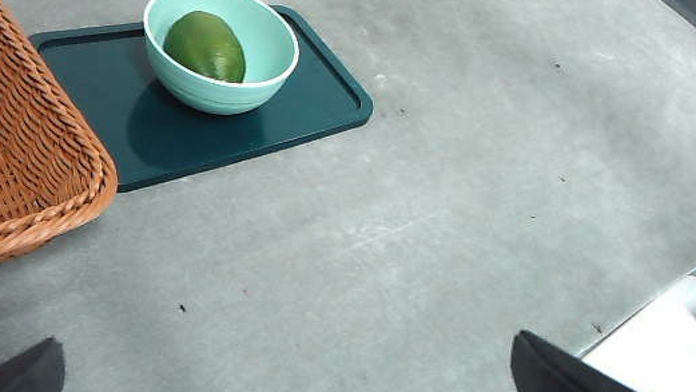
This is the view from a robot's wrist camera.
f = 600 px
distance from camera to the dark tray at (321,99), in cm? It's 54.1 cm away.
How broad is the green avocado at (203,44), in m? My estimate is 0.063 m.
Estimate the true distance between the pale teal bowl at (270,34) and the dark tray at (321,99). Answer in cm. About 7.6 cm apart.
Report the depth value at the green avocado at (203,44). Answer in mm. Around 458 mm.
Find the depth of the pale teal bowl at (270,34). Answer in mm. Estimated at 501 mm.
